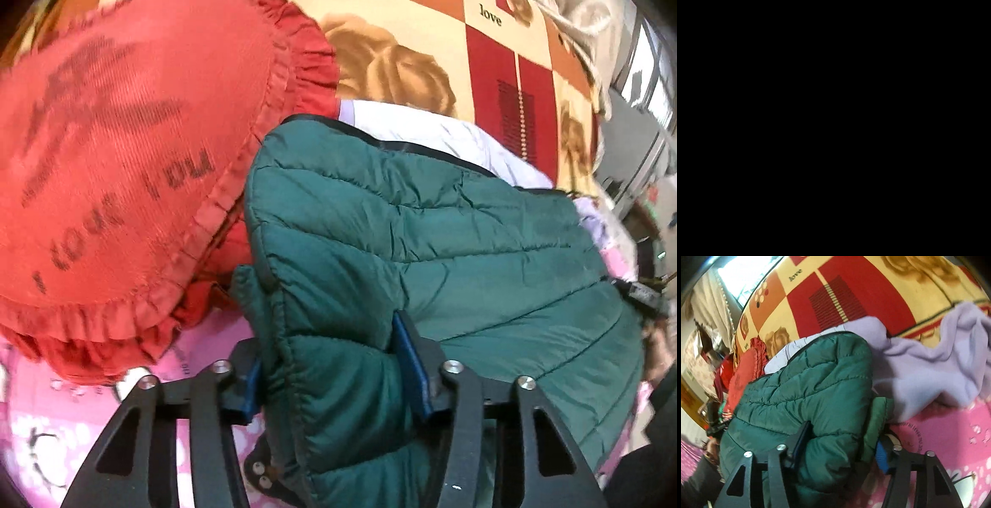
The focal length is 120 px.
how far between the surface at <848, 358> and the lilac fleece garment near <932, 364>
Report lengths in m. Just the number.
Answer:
0.157
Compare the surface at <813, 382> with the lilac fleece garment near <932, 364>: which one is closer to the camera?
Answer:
surface at <813, 382>
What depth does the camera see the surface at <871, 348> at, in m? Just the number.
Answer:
0.195
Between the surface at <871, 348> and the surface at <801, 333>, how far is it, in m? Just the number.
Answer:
0.210
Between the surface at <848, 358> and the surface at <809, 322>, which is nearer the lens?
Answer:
surface at <848, 358>
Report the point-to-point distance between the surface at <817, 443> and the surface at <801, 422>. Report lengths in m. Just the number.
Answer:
0.038
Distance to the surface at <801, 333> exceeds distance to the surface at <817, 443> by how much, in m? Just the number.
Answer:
0.206
